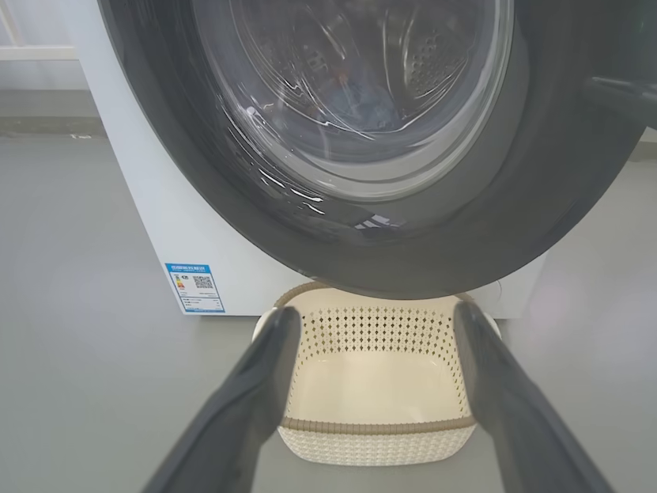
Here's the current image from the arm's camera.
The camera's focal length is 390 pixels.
camera depth of the blue label sticker located at (195, 286) ... 60 centimeters.
the surface at (96, 477) camera depth ... 48 centimeters.
depth at the surface at (134, 238) ... 84 centimeters.
the surface at (46, 44) z distance from camera ... 109 centimeters.
proximity winner the surface at (330, 346) vs the surface at (34, 119) ... The surface at (330, 346).
distance camera to the surface at (246, 135) ... 42 centimeters.
